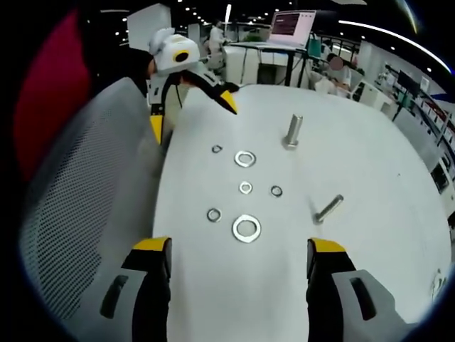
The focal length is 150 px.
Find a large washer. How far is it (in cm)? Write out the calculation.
Position in the image: (246, 228)
Edges: (236, 218), (256, 238)
Span in the image = √((256 - 236)² + (238 - 218)²) = 28 px
True span ≈ 3.4 cm
Depth = focal length × true span / span in the image = 150 × 3.4 / 28 = 18.2 cm
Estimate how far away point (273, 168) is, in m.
0.23
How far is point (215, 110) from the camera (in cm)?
35.5
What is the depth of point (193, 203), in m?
0.20
